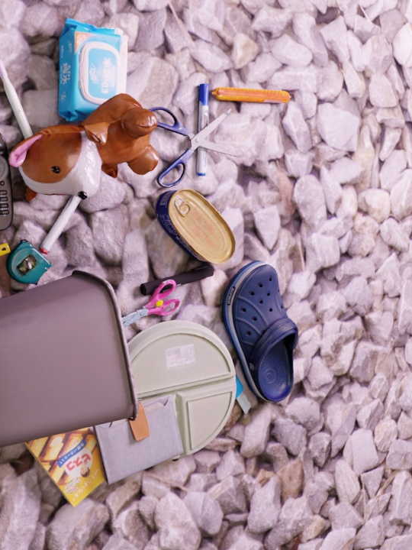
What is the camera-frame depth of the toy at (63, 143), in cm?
94.4
